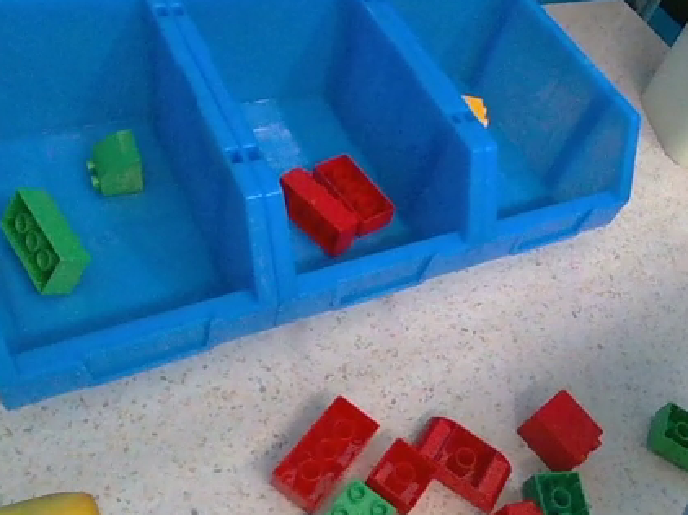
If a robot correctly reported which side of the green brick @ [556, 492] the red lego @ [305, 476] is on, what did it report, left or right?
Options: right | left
left
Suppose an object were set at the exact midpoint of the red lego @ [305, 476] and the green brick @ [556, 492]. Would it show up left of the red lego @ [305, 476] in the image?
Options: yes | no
no
